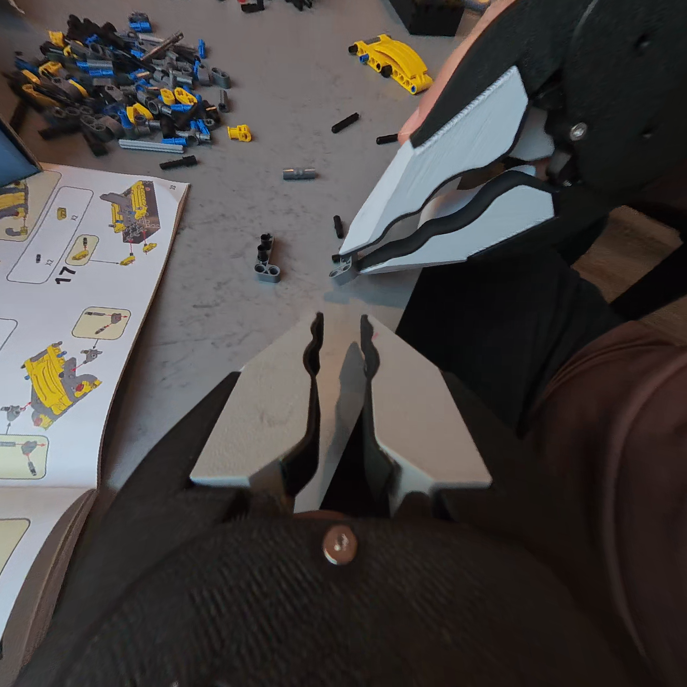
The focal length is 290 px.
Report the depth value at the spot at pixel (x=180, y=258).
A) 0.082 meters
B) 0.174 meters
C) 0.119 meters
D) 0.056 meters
B
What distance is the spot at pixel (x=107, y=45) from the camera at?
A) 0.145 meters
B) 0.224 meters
B
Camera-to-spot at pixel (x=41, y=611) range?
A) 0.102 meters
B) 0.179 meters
A
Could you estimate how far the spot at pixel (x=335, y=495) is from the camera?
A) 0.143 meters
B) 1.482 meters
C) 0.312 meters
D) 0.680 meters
A
